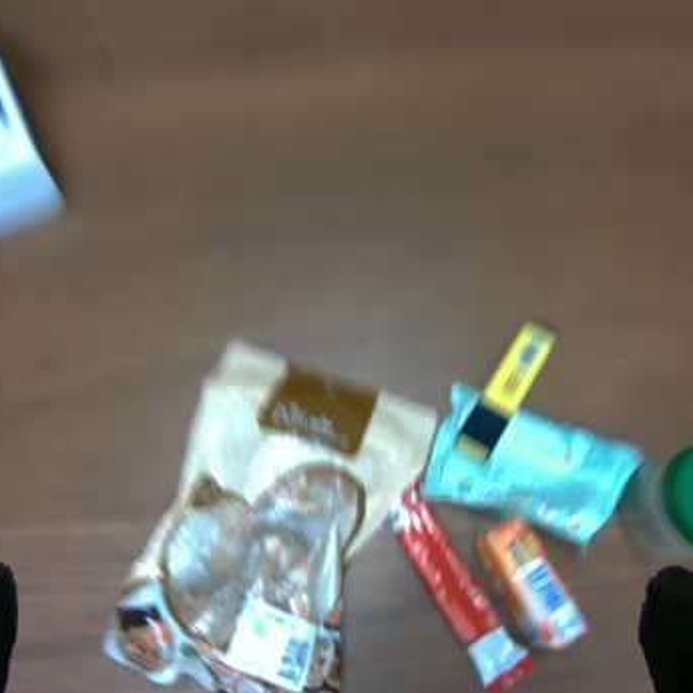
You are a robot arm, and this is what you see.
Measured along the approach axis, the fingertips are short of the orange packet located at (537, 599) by eight inches.
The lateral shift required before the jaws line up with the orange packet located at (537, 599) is four inches to the right.
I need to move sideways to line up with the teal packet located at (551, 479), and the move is five inches to the right.
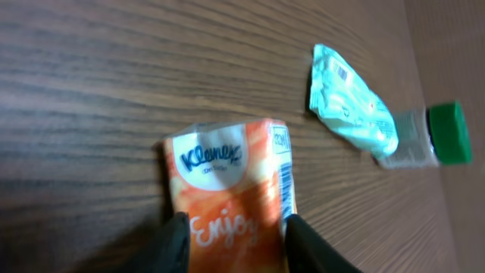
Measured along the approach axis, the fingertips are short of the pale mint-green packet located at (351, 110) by five inches.
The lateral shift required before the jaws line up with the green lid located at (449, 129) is eight inches to the right.
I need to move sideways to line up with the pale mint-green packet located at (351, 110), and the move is four inches to the right.
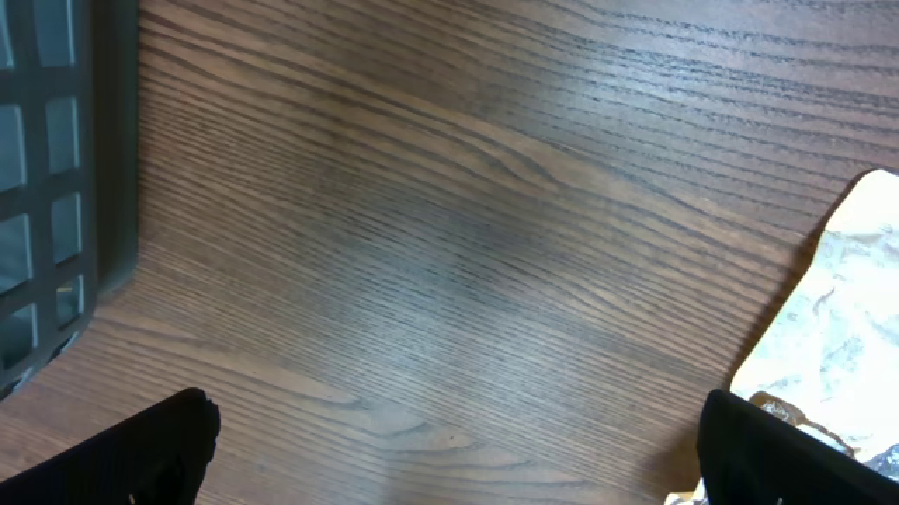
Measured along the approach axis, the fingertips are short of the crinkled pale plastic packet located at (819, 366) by three inches.
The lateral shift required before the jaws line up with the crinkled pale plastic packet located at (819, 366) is six inches to the right.
